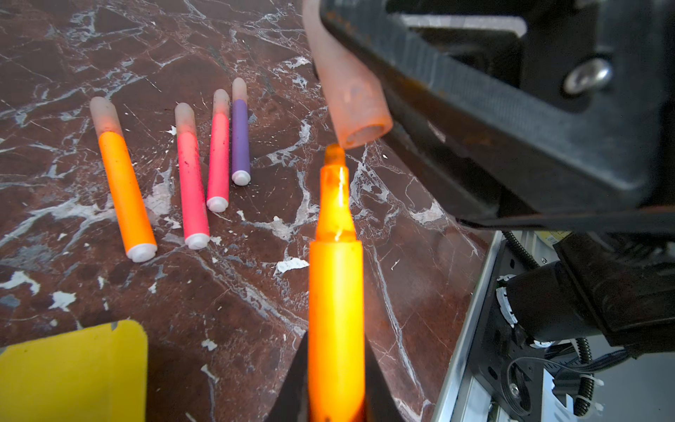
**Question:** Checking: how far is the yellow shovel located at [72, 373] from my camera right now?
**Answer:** Approximately 10.9cm.

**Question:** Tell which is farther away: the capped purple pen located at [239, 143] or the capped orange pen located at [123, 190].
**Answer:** It would be the capped purple pen.

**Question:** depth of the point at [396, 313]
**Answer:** Its depth is about 21.2cm.

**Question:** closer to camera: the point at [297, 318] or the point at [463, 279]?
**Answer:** the point at [297, 318]

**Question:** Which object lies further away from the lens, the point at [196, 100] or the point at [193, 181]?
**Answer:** Farther: the point at [196, 100]

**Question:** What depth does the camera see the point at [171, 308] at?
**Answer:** Around 15.0cm.

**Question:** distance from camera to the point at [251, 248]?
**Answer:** Roughly 18.9cm from the viewpoint.

